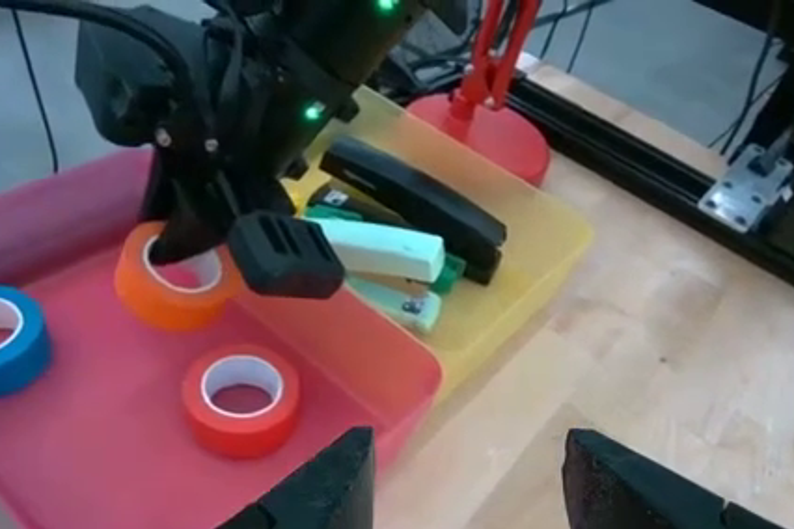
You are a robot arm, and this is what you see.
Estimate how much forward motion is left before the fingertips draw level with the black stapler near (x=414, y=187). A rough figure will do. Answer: Close to 14 in.
